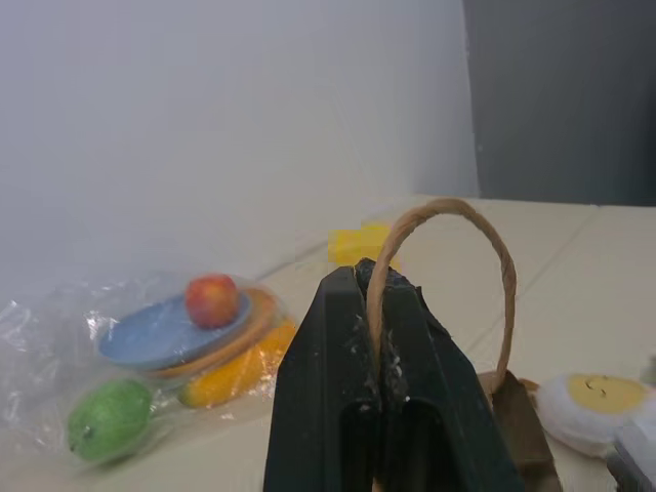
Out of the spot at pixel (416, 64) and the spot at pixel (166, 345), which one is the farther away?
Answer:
The spot at pixel (416, 64).
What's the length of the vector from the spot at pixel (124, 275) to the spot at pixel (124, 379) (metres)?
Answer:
0.165 m.
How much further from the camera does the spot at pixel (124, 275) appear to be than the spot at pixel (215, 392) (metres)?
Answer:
0.107 m.
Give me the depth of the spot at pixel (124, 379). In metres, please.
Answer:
0.412 m.
